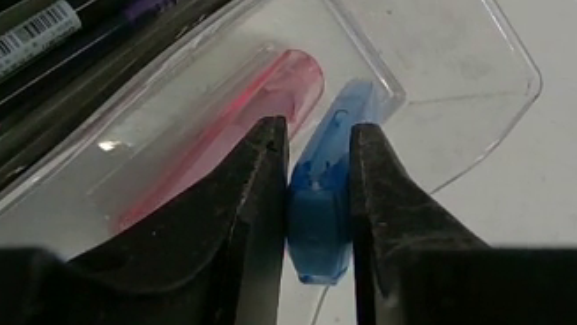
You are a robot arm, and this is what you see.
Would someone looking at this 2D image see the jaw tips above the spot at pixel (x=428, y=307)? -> Yes.
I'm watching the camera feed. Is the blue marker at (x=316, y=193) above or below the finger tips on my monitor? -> In the picture, the blue marker at (x=316, y=193) is below the finger tips.
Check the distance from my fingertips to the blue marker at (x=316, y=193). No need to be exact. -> 1 inch.
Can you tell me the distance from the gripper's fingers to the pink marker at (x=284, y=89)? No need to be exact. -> 3 inches.
